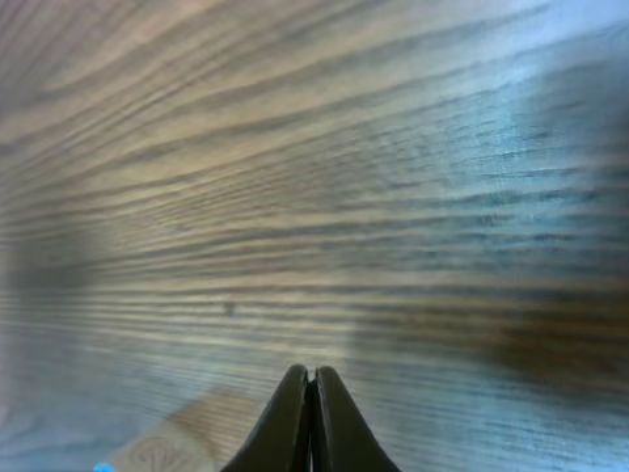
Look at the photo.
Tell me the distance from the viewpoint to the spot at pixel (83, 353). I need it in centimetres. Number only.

20.2

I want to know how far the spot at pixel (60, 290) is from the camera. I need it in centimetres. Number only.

20.0

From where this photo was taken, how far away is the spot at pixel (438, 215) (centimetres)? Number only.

9.2

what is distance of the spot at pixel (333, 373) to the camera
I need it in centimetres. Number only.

8.8

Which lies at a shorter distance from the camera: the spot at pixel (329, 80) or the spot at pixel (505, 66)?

spot at pixel (505, 66)

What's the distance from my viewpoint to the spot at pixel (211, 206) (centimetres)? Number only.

13.0

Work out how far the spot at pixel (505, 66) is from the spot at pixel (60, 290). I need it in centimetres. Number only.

20.6

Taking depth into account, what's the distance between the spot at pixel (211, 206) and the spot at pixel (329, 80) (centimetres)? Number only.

5.4

